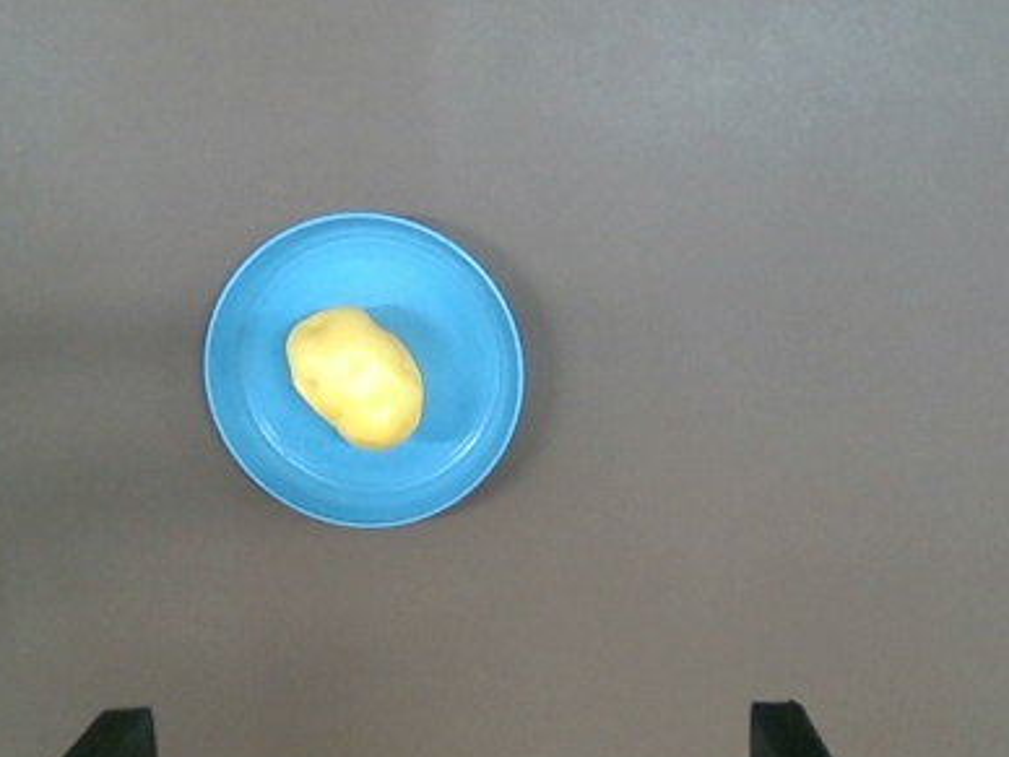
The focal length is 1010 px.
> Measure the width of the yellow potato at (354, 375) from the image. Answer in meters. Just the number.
0.063
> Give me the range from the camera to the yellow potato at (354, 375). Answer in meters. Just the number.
0.575
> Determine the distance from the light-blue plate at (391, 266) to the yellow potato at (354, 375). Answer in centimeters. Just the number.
8.0
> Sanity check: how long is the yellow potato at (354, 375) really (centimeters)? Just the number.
9.1
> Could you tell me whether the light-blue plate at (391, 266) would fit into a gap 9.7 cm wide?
no
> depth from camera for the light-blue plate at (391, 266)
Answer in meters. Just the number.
0.617
